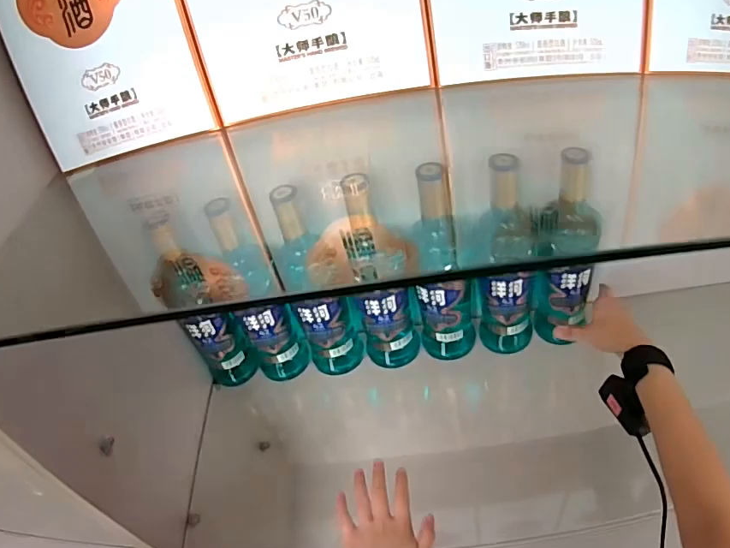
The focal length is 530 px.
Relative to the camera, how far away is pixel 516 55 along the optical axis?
36.9 cm

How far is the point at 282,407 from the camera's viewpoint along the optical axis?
0.808 metres

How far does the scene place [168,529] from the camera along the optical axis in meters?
0.532

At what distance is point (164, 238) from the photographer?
0.589 meters

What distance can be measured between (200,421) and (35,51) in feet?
1.665

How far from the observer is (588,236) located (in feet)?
1.811

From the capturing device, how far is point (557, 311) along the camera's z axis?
2.085 feet

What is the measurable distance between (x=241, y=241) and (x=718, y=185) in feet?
1.681

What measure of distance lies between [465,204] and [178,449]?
46.0 cm

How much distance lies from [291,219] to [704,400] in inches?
36.30

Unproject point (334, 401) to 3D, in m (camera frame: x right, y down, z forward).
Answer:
(-0.048, 0.195, 0.794)

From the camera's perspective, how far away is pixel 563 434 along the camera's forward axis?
81.7 cm

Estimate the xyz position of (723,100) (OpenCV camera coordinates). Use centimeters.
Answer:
(31.7, -16.5, 37.7)

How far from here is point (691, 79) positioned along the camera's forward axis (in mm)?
371

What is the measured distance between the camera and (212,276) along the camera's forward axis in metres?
0.515

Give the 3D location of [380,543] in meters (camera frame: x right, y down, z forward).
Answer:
(0.012, 0.274, 0.487)
